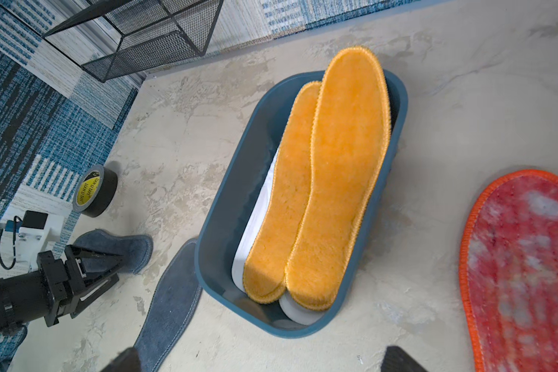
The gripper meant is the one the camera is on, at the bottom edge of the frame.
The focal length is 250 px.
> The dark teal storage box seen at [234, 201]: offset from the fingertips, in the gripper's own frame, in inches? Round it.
1 to the left, 1 down and 9 forward
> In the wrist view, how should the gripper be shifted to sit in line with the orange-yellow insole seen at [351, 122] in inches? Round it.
3 to the right and 2 up
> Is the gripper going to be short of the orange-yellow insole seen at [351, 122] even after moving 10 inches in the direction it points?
no
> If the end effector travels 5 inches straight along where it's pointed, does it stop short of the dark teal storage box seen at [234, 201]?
yes
